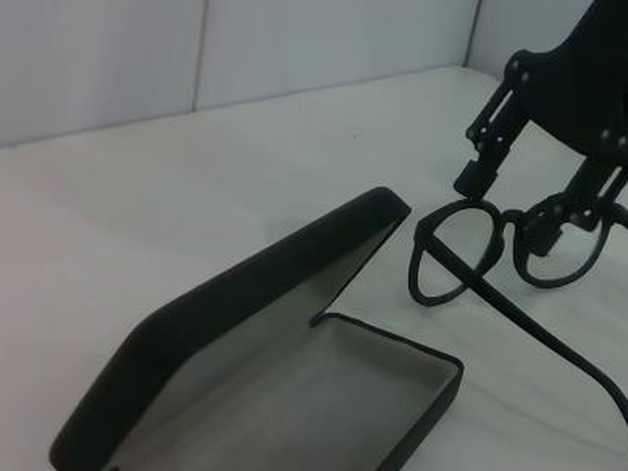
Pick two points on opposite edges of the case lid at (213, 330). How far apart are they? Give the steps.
Real span ≈ 15.0 cm
Edge pixels: (51, 459), (390, 192)
Apparent span = √((390 − 51)² + (459 − 192)²) = 432 px
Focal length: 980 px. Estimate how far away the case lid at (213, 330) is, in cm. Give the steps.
Depth = focal length × real span / apparent span = 980 × 15.0 / 432 = 34.0 cm
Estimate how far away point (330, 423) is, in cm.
35.5
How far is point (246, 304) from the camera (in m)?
0.277
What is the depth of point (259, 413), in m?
0.351
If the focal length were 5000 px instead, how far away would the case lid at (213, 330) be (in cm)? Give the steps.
Depth = focal length × real span / apparent span = 5000 × 15.0 / 432 = 173.6 cm
